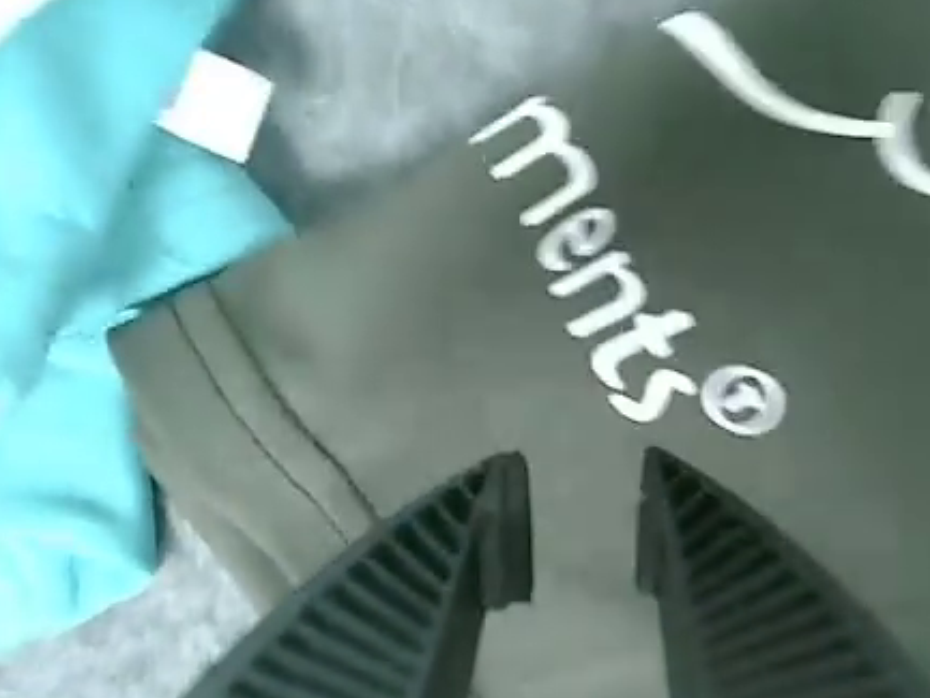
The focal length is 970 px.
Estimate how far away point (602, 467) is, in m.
0.17
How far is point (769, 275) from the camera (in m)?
0.16
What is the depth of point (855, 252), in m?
0.16
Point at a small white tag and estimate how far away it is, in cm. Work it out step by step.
Location: (226, 102)
Edges: (200, 146), (236, 65)
Apparent span = √((236 − 200)² + (146 − 65)²) = 89 px
Physical span ≈ 1.4 cm
Depth = focal length × physical span / apparent span = 970 × 1.4 / 89 = 15.3 cm
